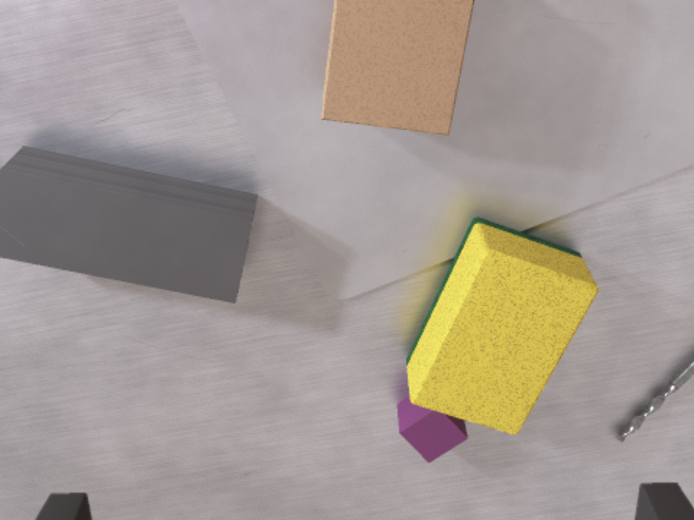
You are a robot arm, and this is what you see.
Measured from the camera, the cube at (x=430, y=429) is 48 cm away.
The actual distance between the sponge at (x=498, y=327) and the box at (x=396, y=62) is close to 14 cm.
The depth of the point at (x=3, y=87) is 42 cm.
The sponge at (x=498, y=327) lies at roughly 43 cm from the camera.
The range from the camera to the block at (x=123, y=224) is 42 cm.
